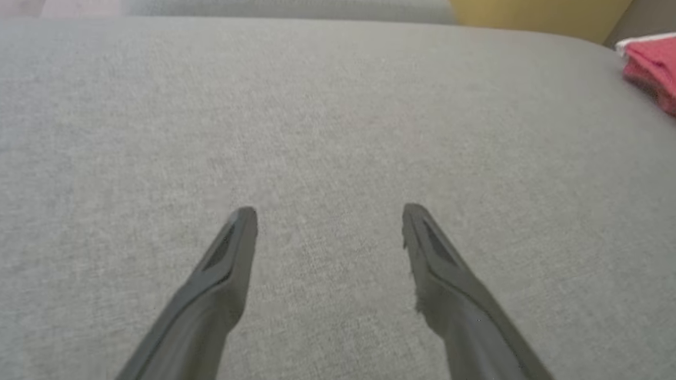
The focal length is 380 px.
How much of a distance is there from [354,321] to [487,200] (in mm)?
107

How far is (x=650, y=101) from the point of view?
15.04 inches

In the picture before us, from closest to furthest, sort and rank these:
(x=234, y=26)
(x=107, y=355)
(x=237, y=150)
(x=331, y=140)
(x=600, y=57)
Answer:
(x=107, y=355)
(x=237, y=150)
(x=331, y=140)
(x=234, y=26)
(x=600, y=57)

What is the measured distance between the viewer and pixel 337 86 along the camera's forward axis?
0.26 meters

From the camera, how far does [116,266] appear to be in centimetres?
13.8

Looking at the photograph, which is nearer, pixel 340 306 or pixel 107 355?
pixel 107 355

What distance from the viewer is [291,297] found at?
0.14 m

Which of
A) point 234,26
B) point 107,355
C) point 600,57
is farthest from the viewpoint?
point 600,57

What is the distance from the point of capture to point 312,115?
0.23 metres

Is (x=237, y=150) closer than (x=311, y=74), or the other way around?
(x=237, y=150)

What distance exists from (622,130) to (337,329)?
30.8 centimetres

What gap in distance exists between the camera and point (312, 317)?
14.2 centimetres

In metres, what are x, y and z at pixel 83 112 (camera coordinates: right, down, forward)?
(-0.135, -0.041, 0.193)

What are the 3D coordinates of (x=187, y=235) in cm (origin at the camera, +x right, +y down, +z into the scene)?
(-6.2, 1.9, 15.3)

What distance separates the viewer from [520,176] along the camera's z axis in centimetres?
22.9

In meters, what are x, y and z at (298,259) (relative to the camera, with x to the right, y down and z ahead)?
(-0.016, 0.029, 0.157)

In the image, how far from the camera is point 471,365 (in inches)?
2.66

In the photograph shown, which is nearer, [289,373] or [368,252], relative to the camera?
[289,373]

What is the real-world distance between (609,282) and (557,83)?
0.756 ft

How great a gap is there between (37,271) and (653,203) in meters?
0.34

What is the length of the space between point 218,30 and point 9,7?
1.22 metres

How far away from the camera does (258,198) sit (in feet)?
0.57

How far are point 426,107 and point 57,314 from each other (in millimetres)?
232
